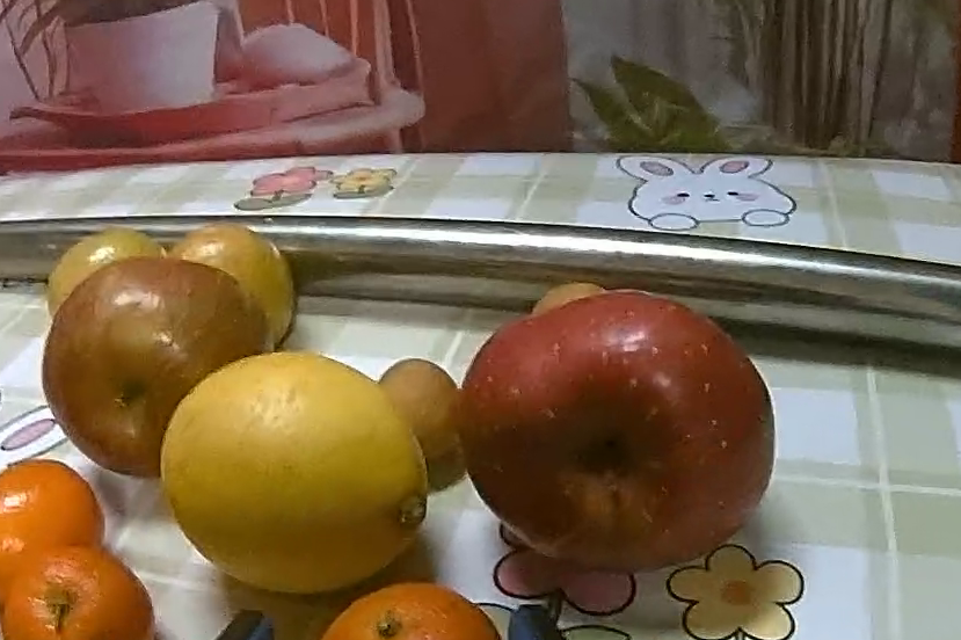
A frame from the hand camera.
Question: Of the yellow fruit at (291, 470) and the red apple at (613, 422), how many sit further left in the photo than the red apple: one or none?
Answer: One

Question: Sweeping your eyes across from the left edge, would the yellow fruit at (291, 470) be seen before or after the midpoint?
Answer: Before

